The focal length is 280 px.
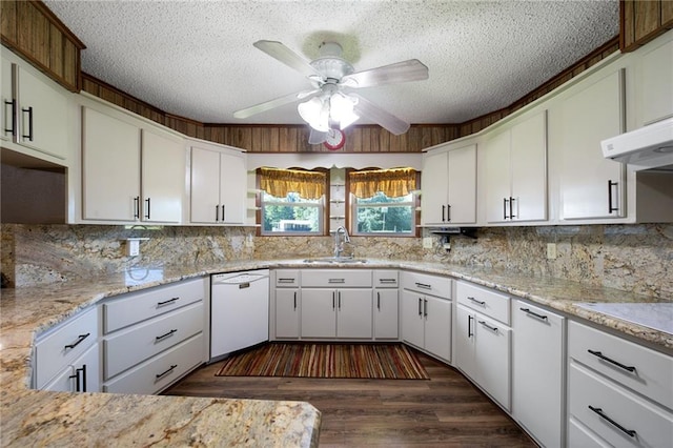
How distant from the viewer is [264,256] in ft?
11.4

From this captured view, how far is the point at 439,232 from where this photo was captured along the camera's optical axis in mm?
3148

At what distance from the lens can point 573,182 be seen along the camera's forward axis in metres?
1.72

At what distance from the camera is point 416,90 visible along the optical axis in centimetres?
245

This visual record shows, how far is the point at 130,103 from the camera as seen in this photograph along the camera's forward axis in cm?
257

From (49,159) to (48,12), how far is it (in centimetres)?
81

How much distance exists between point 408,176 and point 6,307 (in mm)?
3391

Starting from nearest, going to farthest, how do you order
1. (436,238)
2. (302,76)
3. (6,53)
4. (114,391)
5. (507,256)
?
(6,53) < (114,391) < (302,76) < (507,256) < (436,238)

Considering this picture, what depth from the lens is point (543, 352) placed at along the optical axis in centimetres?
154

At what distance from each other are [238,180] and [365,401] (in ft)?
8.06

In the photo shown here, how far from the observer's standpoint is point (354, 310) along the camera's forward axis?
9.64ft

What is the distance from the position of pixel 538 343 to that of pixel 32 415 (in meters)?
2.04

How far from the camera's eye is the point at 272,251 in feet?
11.5

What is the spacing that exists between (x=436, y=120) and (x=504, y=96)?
2.33 feet

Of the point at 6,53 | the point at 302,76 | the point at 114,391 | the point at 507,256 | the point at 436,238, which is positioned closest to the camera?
the point at 6,53

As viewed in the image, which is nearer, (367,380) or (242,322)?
(367,380)

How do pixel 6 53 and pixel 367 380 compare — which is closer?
pixel 6 53

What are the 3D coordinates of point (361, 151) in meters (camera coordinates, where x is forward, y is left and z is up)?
(3.30, -0.29, 0.85)

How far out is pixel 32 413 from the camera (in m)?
0.59

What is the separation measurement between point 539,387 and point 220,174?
3123 millimetres

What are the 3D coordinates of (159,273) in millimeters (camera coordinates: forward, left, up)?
(2289, 1447, -408)

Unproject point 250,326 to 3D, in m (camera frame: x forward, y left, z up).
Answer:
(2.80, 0.86, -1.02)
